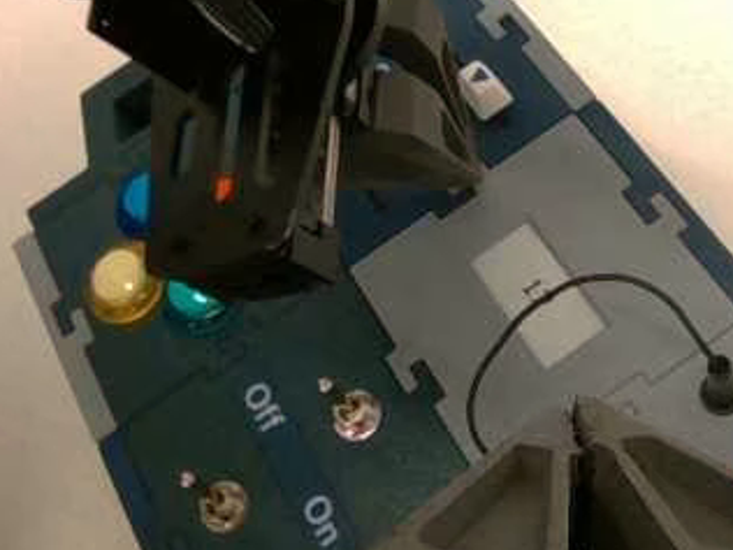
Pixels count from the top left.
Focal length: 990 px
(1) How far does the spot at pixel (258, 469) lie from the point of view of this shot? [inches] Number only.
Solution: 13
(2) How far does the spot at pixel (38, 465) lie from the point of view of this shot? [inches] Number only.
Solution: 19
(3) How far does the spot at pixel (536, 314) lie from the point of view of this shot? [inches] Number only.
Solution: 13
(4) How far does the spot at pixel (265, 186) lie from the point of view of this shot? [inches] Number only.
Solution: 9
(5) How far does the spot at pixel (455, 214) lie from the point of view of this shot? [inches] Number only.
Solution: 14
